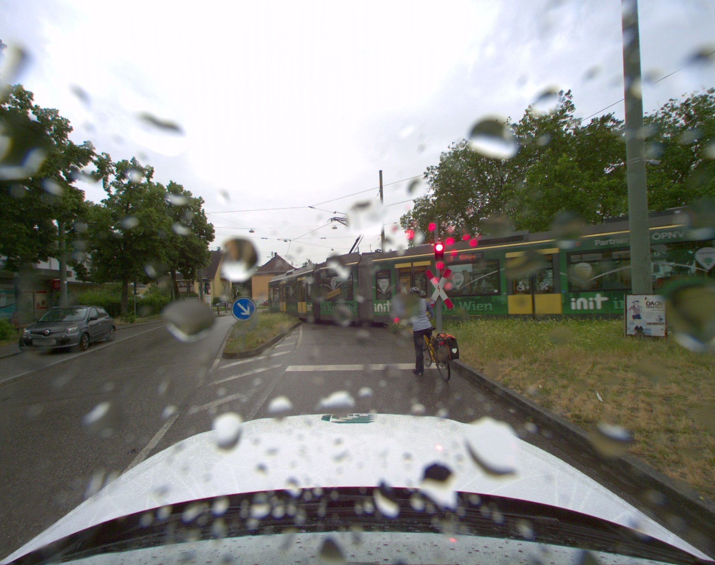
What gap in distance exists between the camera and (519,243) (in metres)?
11.2

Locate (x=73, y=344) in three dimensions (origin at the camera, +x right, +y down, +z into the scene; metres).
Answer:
(-9.44, 2.04, 10.08)

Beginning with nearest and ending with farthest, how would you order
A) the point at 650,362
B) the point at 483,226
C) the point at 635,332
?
the point at 650,362 < the point at 635,332 < the point at 483,226

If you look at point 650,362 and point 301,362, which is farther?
point 301,362

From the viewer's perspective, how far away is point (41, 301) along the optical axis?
21.9m

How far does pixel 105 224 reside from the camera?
19.7 m

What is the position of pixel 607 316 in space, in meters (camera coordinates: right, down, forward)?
(7.32, 1.01, 9.74)

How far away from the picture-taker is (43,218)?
13.2m

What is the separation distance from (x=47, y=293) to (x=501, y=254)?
2923cm

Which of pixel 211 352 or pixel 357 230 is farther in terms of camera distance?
pixel 357 230

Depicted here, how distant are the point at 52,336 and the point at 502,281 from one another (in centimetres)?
1506

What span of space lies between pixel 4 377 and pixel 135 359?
258 centimetres

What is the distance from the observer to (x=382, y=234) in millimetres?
26695

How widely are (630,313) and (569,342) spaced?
1634mm

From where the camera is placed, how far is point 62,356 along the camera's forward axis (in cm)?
974

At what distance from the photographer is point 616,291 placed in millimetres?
9734

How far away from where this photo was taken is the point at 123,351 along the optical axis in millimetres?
10246

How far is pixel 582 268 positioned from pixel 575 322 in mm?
2105

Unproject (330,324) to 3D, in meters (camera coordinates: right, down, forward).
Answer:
(-1.46, 2.18, 16.50)

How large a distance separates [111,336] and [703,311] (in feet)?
65.1

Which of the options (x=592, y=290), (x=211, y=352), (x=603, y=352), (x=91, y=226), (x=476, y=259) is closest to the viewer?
(x=603, y=352)

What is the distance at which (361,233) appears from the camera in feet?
53.7
